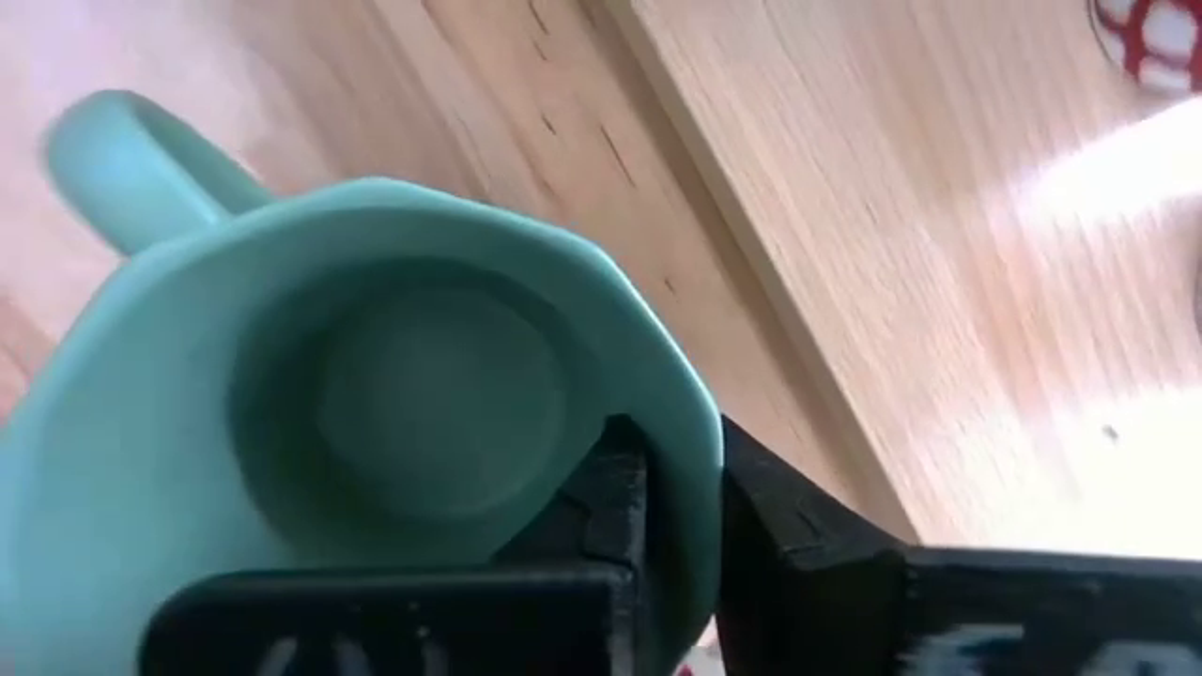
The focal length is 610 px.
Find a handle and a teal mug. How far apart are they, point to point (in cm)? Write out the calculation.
Handle: at (132, 196), depth ≈ 8.8 cm
Teal mug: at (357, 350), depth ≈ 12.4 cm
Gap in the image plane ≈ 2.9 cm
Depth gap = 12.4 - 8.8 = 3.6 cm
Straight-line distance = sqrt(gap in the image plane^2 + depth gap^2) = sqrt(2.9^2 + 3.6^2) = 4.6 cm
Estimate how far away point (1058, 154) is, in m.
0.156
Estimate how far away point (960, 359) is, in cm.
15.5
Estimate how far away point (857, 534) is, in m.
0.065
